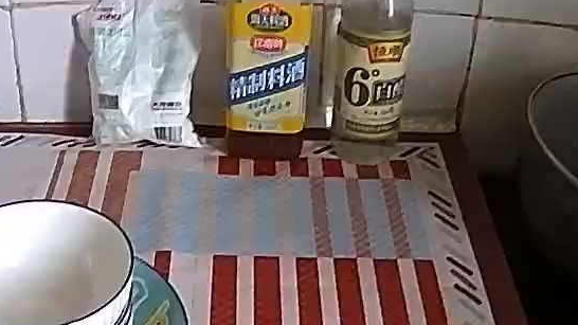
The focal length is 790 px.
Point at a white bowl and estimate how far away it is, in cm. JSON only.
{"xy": [34, 277], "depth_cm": 48.8}
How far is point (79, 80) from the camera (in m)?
0.759
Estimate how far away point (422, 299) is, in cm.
60.9
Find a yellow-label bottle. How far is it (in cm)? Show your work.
Pixel: (269, 24)
Endpoints: (228, 18), (311, 19)
Apparent size = sqrt((311 - 228)**2 + (19 - 18)**2) = 83 px
Physical size ~ 7.1 cm
Depth = focal length * physical size / apparent size = 790 * 7.1 / 83 = 67.6 cm
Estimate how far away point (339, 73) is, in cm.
69.4
